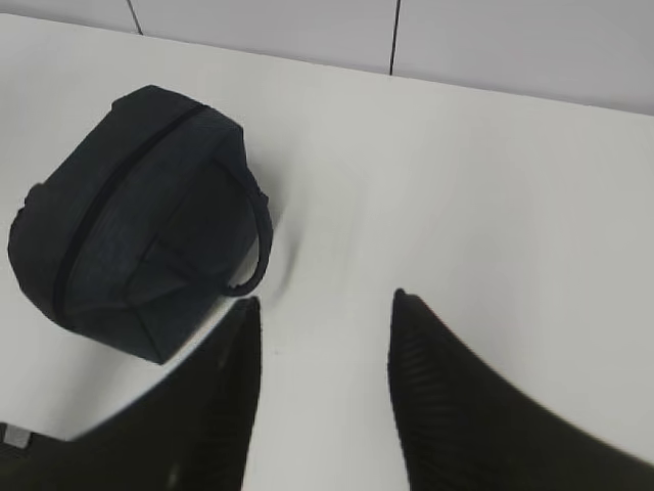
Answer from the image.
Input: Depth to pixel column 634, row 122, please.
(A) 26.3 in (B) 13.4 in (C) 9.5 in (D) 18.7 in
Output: (A) 26.3 in
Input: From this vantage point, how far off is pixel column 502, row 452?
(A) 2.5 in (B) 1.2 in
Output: (A) 2.5 in
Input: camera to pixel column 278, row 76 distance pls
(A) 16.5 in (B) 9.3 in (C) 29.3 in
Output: (C) 29.3 in
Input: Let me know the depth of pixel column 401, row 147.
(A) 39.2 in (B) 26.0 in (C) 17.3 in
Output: (B) 26.0 in
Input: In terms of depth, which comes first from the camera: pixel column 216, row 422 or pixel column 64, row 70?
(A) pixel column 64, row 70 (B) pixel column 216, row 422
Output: (B) pixel column 216, row 422
